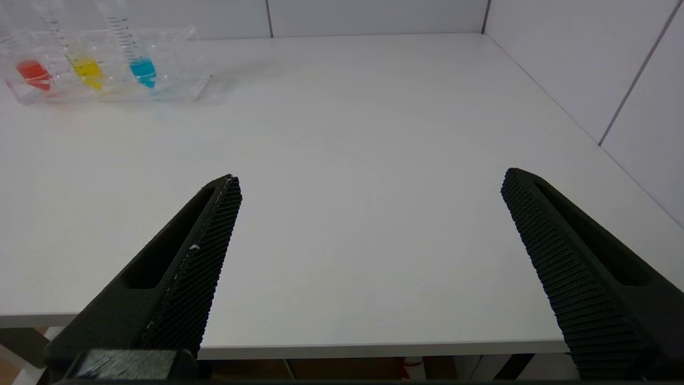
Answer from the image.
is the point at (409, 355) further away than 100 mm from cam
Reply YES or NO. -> YES
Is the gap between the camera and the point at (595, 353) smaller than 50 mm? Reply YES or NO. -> NO
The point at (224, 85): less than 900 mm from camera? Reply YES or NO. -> YES
